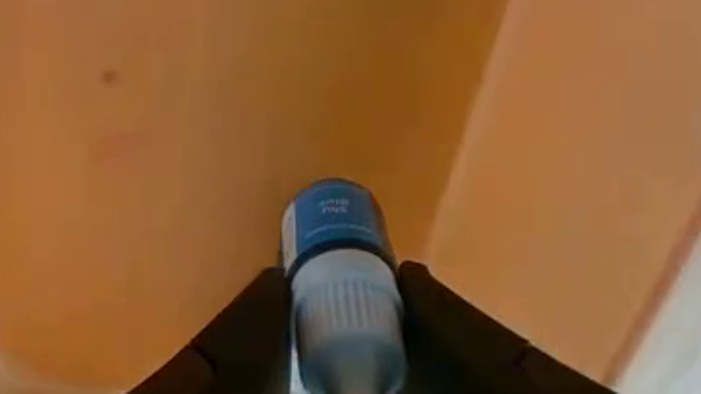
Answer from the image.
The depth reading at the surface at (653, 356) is 7 inches.
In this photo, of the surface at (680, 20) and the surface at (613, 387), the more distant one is the surface at (613, 387).
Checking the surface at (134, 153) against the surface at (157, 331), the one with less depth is the surface at (134, 153).
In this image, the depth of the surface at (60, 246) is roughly 6 inches.
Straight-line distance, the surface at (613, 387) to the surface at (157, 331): 5 inches.
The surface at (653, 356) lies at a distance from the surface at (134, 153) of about 5 inches.
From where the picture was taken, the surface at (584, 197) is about 6 inches away.
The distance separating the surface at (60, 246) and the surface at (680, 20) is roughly 6 inches.
